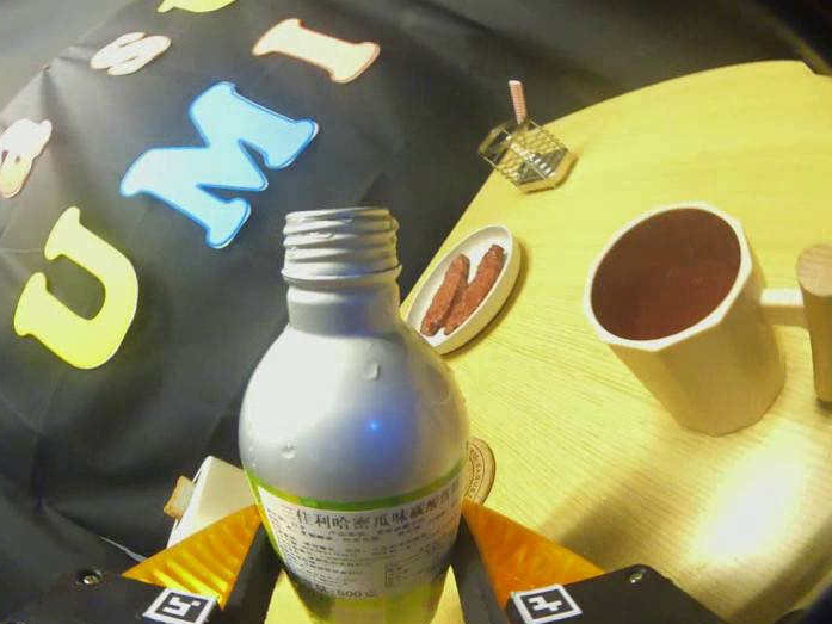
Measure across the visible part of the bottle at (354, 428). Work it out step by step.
Physical size: about 5.7 cm
Edges: (239, 428), (467, 428)
Apparent size = 467 - 239 = 228 px
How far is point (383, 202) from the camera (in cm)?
70.5
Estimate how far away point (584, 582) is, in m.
0.067
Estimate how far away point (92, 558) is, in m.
0.611
